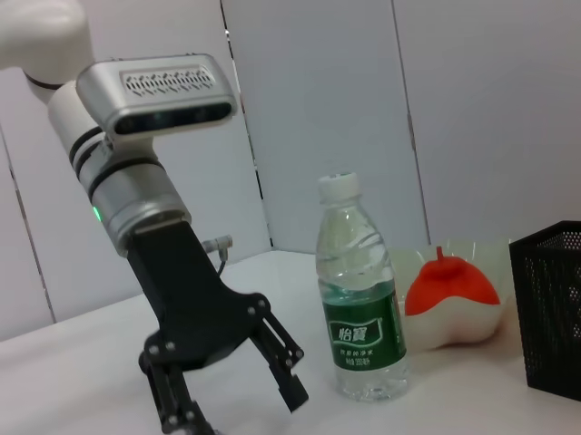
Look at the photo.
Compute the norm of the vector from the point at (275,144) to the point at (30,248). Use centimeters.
42.4 cm
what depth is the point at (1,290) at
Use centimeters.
81.4 cm
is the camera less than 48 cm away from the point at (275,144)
no
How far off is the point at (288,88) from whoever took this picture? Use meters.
0.891 m
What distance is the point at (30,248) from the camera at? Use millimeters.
837 mm
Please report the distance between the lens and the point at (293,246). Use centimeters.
100.5 cm
